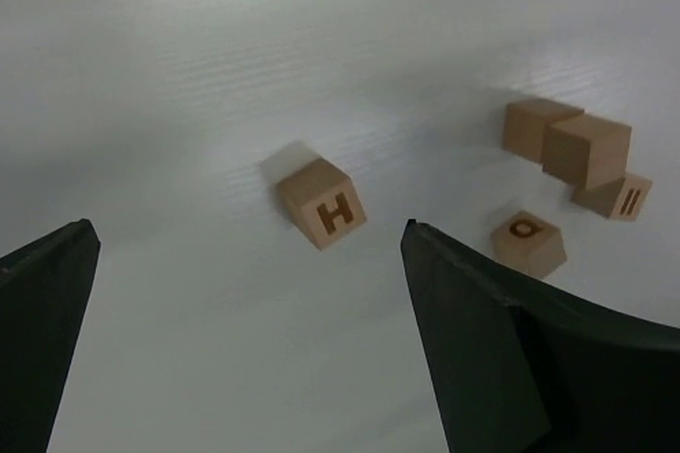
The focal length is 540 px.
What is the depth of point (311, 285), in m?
0.309
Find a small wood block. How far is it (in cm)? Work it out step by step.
Pixel: (318, 195)
Edges: (303, 169), (344, 235)
Size in the image = √((344 − 303)² + (235 − 169)²) = 78 px
Physical size ≈ 3.9 cm
Distance = focal length × physical size / size in the image = 540 × 3.9 / 78 = 27.0 cm
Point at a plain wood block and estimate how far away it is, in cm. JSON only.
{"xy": [619, 200], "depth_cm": 34.5}
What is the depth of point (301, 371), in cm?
33.0
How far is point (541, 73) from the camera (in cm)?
32.1
